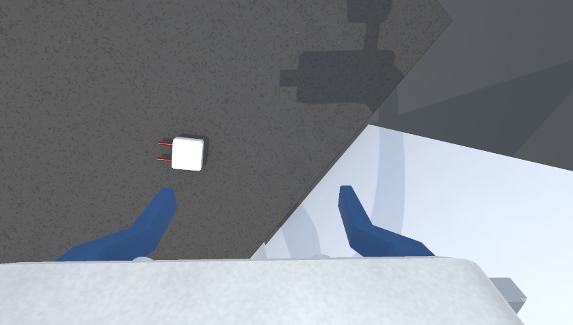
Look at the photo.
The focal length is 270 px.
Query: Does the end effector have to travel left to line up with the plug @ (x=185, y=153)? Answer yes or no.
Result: yes
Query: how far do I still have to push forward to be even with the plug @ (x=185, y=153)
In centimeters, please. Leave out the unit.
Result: 19.7
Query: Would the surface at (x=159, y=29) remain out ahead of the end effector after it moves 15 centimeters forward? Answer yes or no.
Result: yes
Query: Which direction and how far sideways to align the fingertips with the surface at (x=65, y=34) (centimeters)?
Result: 21.5 left
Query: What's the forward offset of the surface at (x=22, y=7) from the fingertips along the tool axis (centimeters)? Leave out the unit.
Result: 23.1
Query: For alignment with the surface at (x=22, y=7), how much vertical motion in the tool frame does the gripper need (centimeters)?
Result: 6.4 up
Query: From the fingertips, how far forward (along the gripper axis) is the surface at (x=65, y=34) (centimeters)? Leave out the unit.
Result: 23.1
